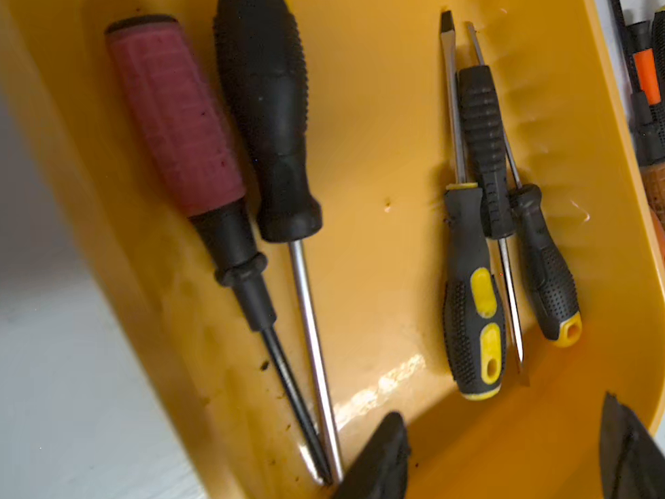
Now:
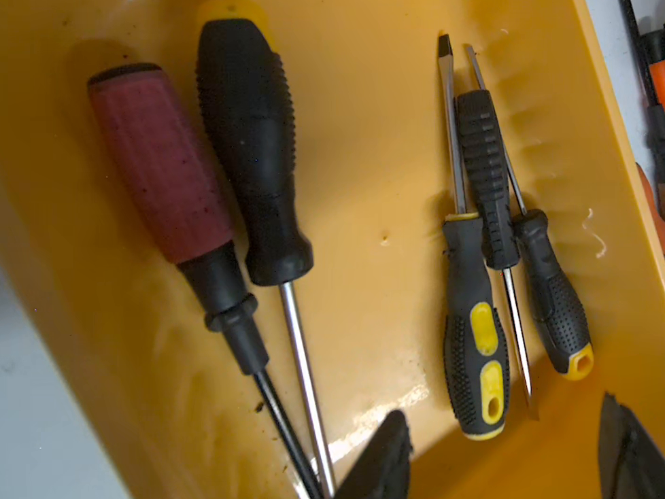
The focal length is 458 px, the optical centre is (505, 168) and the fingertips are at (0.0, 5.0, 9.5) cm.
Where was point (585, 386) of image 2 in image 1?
[574, 352]
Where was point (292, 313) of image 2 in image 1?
[301, 272]
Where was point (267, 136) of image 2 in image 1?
[283, 94]
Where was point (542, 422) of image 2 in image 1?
[533, 388]
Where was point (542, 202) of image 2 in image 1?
[535, 177]
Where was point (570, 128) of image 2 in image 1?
[567, 104]
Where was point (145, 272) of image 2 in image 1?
[158, 224]
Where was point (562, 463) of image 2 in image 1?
[551, 426]
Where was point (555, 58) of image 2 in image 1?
[555, 35]
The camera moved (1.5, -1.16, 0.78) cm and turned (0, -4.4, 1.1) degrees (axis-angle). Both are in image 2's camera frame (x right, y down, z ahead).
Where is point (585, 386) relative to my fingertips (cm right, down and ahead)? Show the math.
In image 1: (574, 352)
Lens distortion: small
With the camera's turn undone = (574, 352) rotated by (0, 4.4, -1.1) degrees = (614, 353)
Disparity in y = 353 - 386 = -33 px
Pixels from centre = 353 - 168 = 185 px
Depth = (focal length * move down - pixels from centre * move ahead) / disparity = (458 * (-1.16) - 185 * 0.78) / (-33) = (-531.28 - 144.3) / (-33) = -675.58 / (-33) = 20.5 cm
Right of the camera ~ 3.6 cm
Down from the camera ~ 9.2 cm
From the fingertips = (right, down, depth) - fingertips = (3.6, 9.2, 20.5) - (0.0, 5.0, 9.5) = (3.6, 4.2, 11.0) cm
Would closing now pinch that exact spot? no
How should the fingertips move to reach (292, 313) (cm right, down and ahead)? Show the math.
In image 1: (301, 272)
Lens distortion: small
With the camera's turn undone = (301, 272) rotated by (0, 4.4, -1.1) degrees = (344, 272)
Disparity in x = 344 - 292 = 52 px
Pixels from centre = 344 - 505 = -161 px
Depth = (focal length * move right - pixels from centre * move ahead) / disparity = (458 * 1.5 - (-161) * 0.78) / 52 = (687 - (-125.58)) / 52 = 812.58 / 52 = 15.6 cm
Right of the camera ~ -7.2 cm
Down from the camera ~ 4.6 cm
From the fingertips = (right, down, depth) - fingertips = (-7.2, 4.6, 15.6) - (0.0, 5.0, 9.5) = (-7.2, -0.4, 6.1) cm
Would closing now pinch that exact spot? no
